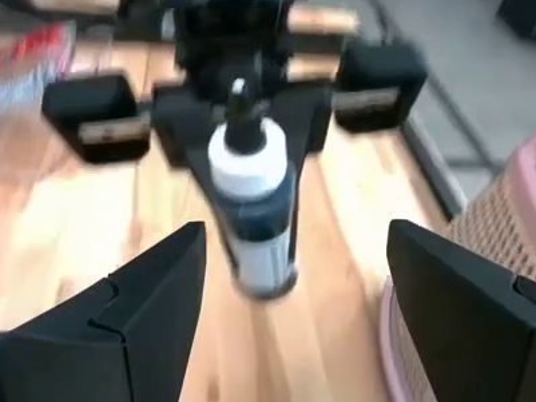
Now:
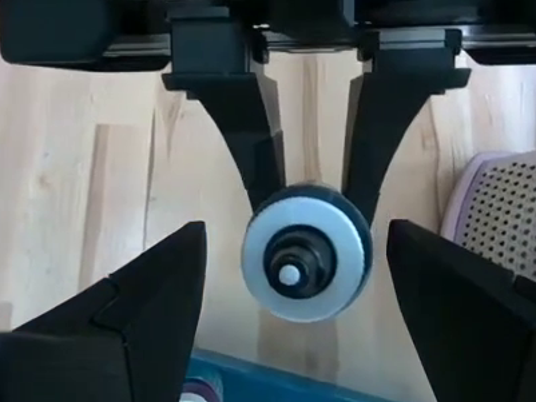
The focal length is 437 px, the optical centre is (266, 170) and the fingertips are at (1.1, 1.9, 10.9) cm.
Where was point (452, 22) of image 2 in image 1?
[321, 86]
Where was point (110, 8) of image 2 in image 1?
[118, 88]
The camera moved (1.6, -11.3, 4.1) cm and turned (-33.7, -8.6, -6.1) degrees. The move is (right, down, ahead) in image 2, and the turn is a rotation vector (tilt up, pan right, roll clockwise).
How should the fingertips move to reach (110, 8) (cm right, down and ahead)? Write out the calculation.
Match in image 1: (118, 88)
Lens distortion: small
With the camera's turn undone = (118, 88) rotated by (33.7, 8.6, 6.1) degrees = (178, -263)
Shift in y = -263 - 8 = -271 px
Pixels from centre = -263 - 170 = -433 px
Depth = (focal length * move down - pixels from centre * move ahead) / shift = (437 * (-11.3) - (-433) * 4.1) / (-271) = (-4938.1 - (-1775.3)) / (-271) = -3162.8 / (-271) = 11.7 cm
Right of the camera = (x - centre x) * depth / focal length = (110 - 266) * 11.7 / 437 = -4.2 cm
Down from the camera = (y - centre y) * depth / focal length = (8 - 170) * 11.7 / 437 = -4.3 cm
From the fingertips = (right, down, depth) - fingertips = (-4.2, -4.3, 11.7) - (1.1, 1.9, 10.9) = (-5.3, -6.2, 0.8) cm
Between the fingers? no
